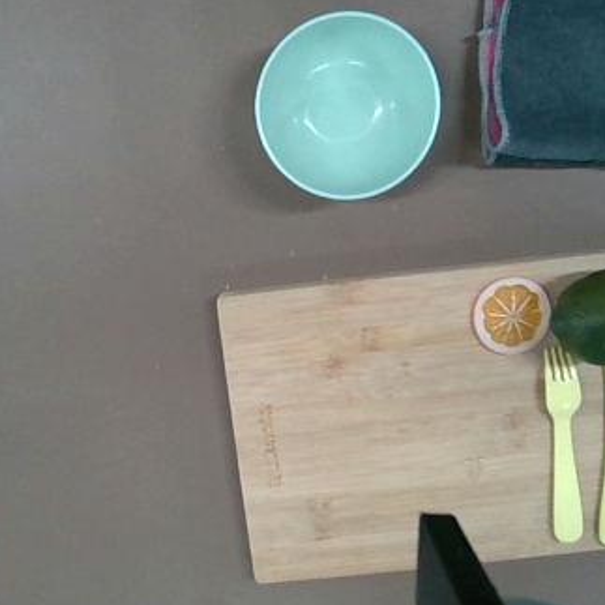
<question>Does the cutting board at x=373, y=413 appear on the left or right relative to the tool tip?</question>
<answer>Right</answer>
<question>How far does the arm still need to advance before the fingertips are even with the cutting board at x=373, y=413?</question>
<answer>About 378 millimeters</answer>
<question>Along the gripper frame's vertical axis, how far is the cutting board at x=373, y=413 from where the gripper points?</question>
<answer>95 millimeters down</answer>
